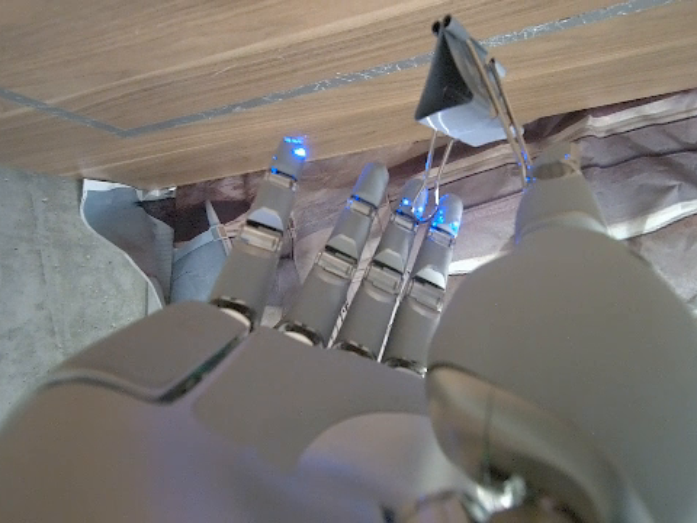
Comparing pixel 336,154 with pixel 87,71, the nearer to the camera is pixel 87,71.
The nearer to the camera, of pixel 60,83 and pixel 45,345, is pixel 60,83.
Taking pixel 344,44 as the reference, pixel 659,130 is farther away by 19 cm.
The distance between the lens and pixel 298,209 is 62 cm.
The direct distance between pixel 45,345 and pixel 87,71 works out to 44 cm.
